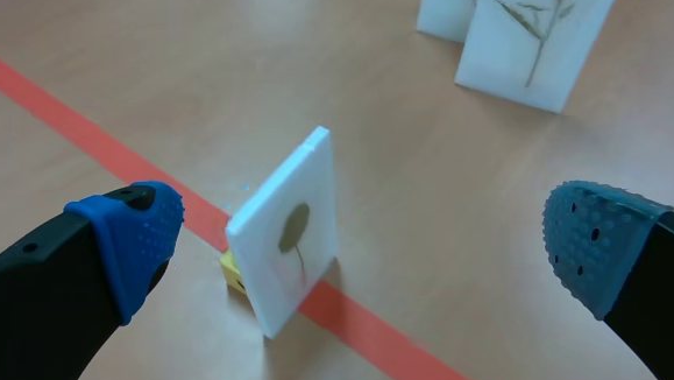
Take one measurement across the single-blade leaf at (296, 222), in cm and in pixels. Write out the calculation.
Actual span ≈ 2.1 cm
Opposite edges: (283, 252), (306, 203)
Span in pixels = √((306 - 283)² + (252 - 203)²) = 54 px
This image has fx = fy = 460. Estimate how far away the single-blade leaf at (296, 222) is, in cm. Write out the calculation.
Depth = focal length · actual span / span in pixels = 460 · 2.1 / 54 = 17.9 cm
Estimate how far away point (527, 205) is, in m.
0.261
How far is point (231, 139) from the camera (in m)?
0.297
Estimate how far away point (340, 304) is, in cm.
21.9
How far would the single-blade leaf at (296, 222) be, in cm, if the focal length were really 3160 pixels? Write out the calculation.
Depth = focal length · actual span / span in pixels = 3160 · 2.1 / 54 = 122.9 cm
